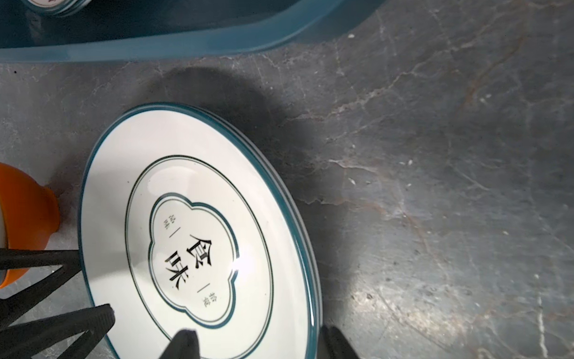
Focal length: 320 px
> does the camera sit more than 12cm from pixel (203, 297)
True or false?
true
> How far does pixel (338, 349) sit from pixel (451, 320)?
9.4cm
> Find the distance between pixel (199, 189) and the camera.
19.8cm
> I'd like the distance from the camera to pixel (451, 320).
15.4cm
